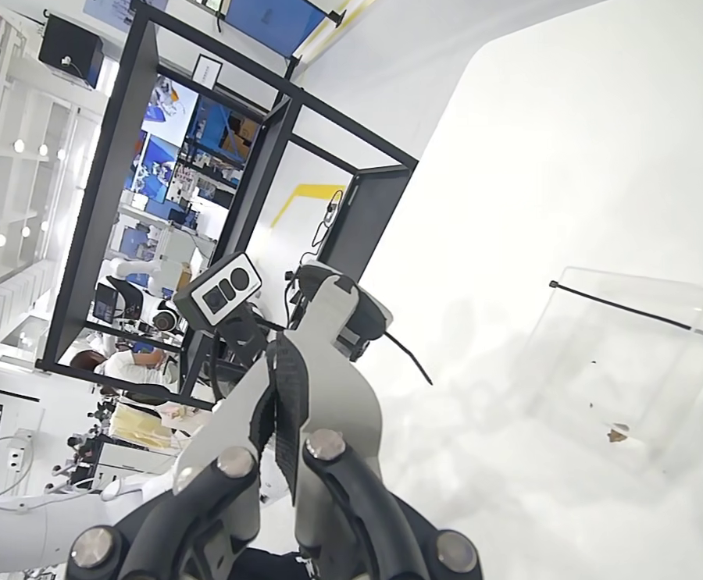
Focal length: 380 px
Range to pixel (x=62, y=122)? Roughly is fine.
4.0 m
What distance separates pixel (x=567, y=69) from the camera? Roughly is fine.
0.4 m
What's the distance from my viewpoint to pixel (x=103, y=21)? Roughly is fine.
2.2 m
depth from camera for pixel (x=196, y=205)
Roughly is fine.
2.9 m
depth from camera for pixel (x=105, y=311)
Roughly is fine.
1.6 m
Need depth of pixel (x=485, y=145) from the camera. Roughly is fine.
0.5 m
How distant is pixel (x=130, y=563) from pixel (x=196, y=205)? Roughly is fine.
3.1 m
